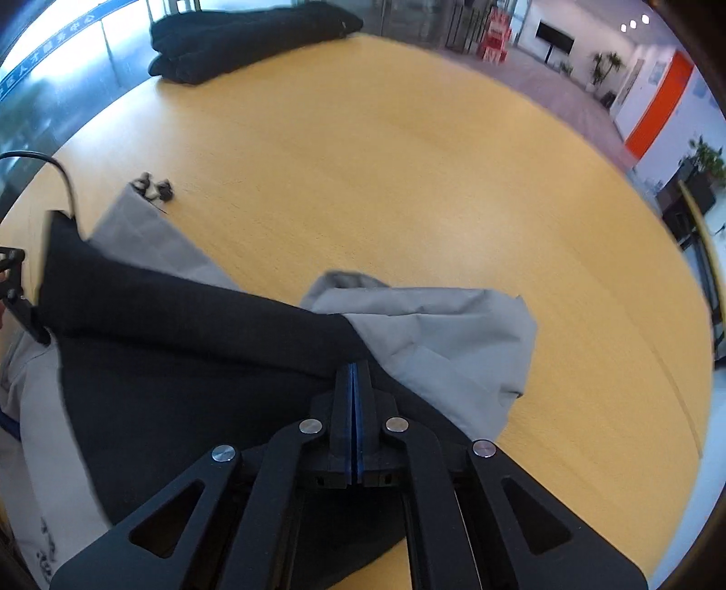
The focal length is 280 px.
> What's the camera depth reading for the point at (535, 237)?
0.17 m
> Tell me how far into the scene the point at (299, 131) sits, measured from the camera.
0.22 m
> How far does the camera sit from the point at (345, 138)?
0.21 m
> The point at (153, 158) vs the point at (486, 119): is the first one nearer the camera? (Y/N)
Y
> Distance of the point at (414, 445) relative to the point at (299, 131)?
0.25 m
> Let me know whether the point at (414, 445) is farther from the camera than 0.03 m. (Y/N)
Y
> how far is the point at (486, 119) from the point at (153, 158) in real life
0.37 m
